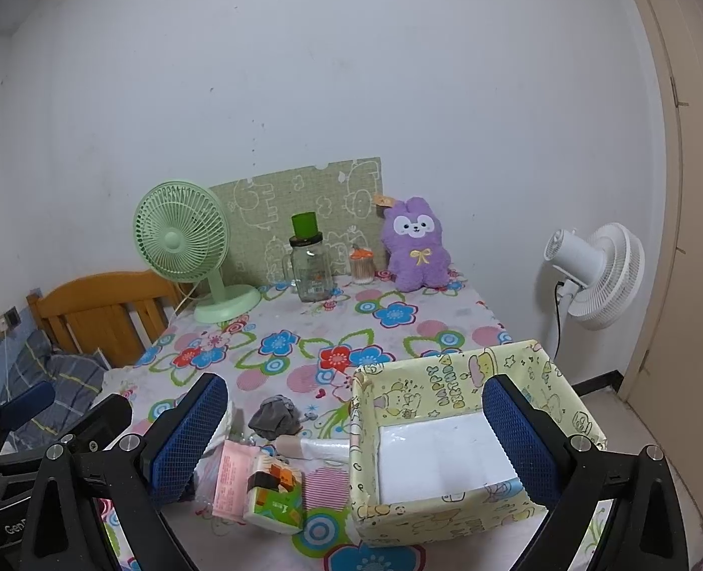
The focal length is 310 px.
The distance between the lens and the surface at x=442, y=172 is 70 centimeters.
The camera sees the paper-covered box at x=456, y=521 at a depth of 17 centimeters.
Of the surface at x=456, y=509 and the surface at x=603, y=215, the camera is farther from the surface at x=603, y=215.
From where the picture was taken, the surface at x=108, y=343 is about 85 centimeters away.
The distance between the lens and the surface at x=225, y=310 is 65 centimeters.
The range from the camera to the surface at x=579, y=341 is 91 centimeters.
